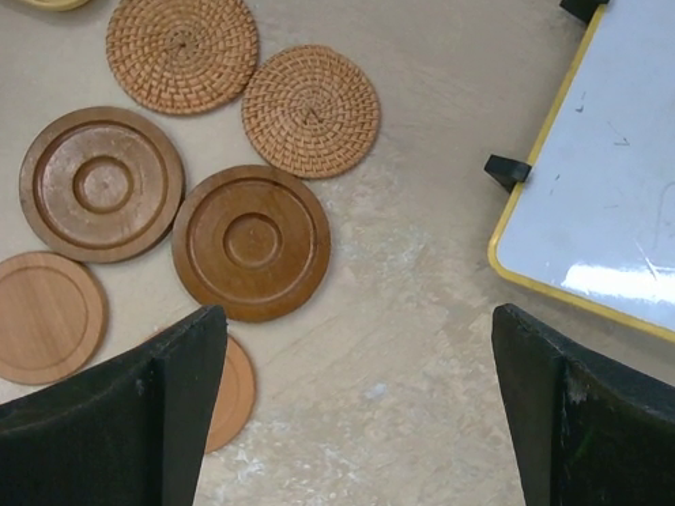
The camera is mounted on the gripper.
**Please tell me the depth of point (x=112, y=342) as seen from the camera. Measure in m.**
It's roughly 0.374 metres from the lens.

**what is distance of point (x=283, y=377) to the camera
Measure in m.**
The camera is 0.375 metres from point (x=283, y=377).

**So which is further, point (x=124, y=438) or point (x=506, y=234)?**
Point (x=506, y=234) is deeper.

